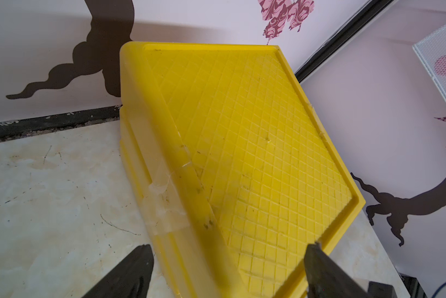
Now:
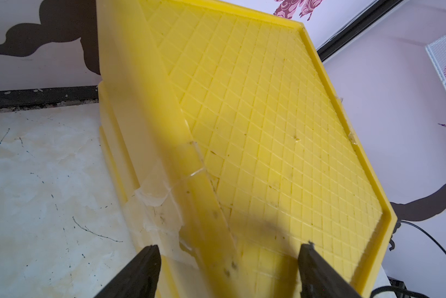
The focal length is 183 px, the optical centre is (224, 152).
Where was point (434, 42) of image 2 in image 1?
[421, 41]
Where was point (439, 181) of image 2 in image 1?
[441, 174]
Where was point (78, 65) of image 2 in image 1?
[100, 90]
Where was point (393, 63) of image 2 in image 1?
[385, 63]
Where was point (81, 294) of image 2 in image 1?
hidden
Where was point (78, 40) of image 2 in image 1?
[101, 71]
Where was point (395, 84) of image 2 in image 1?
[389, 82]
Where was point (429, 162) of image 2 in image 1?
[429, 155]
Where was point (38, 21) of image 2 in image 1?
[71, 61]
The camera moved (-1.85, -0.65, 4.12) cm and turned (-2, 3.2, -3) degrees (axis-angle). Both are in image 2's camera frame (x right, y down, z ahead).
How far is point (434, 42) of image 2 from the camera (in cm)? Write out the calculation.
In image 1: (421, 41)
Lens distortion: small, but non-square pixels can throw off triangulation
Depth by eye ≈ 42.9 cm
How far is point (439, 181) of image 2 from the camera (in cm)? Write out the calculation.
In image 1: (441, 174)
Lens distortion: small
Corrected for the turn = (441, 174) rotated by (2, -3.2, 3) degrees = (416, 177)
Parallax in x = 416 - 439 = -23 px
Pixels from centre = 416 - 224 = 192 px
Depth = (focal length · move right - pixels from centre · move ahead) / parallax = (183 · (-1.85) - 192 · 4.12) / (-23) = (-338.55 - 791.04) / (-23) = -1129.59 / (-23) = 49.1 cm
